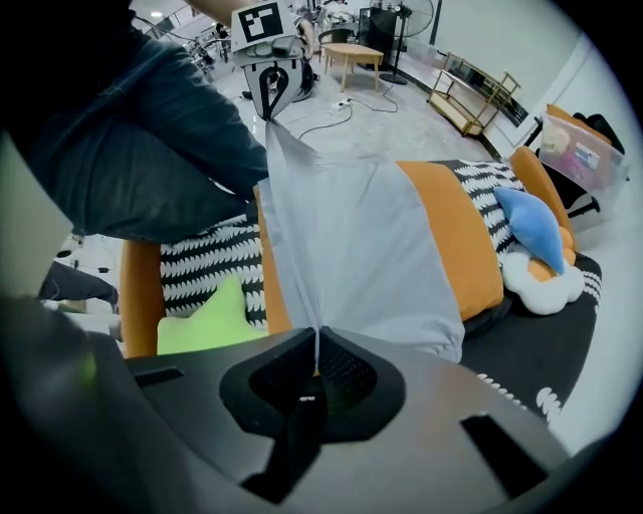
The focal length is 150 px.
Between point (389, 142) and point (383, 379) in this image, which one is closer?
point (383, 379)

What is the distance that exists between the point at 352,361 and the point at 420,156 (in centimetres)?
134.1

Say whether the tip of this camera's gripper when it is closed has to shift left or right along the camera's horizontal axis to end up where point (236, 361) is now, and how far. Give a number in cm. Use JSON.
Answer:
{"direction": "left", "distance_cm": 3.3}

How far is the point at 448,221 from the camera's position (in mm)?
261

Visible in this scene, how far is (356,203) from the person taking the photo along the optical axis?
26.9 cm

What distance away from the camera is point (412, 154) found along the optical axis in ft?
2.930

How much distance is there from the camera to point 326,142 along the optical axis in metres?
1.003

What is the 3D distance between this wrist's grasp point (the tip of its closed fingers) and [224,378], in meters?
0.070

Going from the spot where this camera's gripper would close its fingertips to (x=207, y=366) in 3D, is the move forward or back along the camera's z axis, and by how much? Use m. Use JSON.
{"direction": "back", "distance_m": 0.059}

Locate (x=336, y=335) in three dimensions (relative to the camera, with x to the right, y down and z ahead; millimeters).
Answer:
(10, 54, 96)

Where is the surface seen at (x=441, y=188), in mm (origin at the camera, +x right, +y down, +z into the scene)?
(279, -158, 282)

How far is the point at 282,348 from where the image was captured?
75mm

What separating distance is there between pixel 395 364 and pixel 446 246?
29.2cm

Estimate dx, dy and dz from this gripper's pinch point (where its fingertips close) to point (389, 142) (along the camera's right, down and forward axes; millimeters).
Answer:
(519, -920, 829)

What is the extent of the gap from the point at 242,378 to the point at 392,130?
1541mm

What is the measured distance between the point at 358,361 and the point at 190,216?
446 mm

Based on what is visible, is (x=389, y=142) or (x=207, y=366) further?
(x=389, y=142)

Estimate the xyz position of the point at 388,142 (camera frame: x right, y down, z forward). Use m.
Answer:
(0.504, -0.867, 0.937)

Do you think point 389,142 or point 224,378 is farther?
point 389,142

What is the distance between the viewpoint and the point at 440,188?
0.282 meters

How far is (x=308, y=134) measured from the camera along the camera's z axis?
1.052 meters

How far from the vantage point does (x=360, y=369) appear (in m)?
0.068

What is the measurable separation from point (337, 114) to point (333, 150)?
0.509 metres

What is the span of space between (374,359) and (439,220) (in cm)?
31.9

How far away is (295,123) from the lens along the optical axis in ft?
3.660
